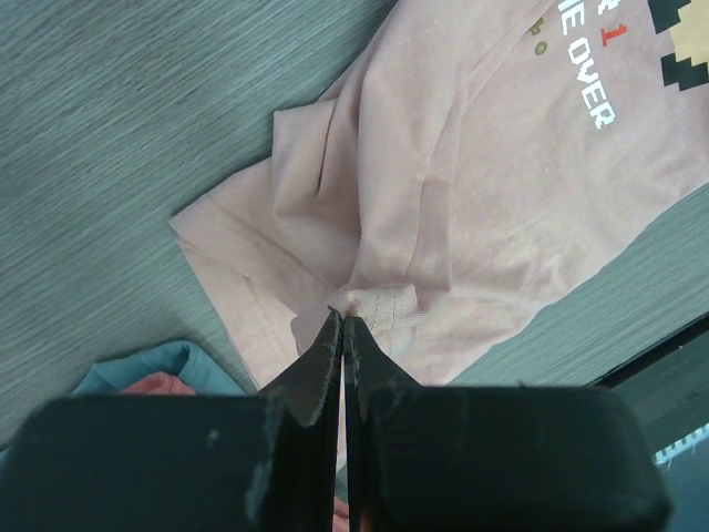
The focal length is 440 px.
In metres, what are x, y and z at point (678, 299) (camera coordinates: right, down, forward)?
(0.257, 0.025, 0.343)

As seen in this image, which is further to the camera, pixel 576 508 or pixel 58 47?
pixel 58 47

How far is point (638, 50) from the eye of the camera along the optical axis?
0.842 feet

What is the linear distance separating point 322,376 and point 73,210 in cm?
20.6

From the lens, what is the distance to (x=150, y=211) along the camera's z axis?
0.779 feet

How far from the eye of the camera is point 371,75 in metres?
0.206

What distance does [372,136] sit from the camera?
21.1 cm

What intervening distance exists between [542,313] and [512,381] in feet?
0.199

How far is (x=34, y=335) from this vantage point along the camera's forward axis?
250mm

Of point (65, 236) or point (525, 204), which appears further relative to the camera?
point (525, 204)

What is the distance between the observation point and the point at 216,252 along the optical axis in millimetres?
253

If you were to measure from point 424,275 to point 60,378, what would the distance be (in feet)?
0.750

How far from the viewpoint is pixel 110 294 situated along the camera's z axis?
25.0 centimetres

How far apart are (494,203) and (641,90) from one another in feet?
0.370

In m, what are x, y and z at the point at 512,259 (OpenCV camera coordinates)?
(0.106, -0.006, 0.295)

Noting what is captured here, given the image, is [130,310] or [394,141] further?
[130,310]

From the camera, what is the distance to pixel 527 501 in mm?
29

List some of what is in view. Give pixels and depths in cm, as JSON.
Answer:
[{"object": "pink shirt", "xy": [464, 177], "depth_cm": 26.6}]
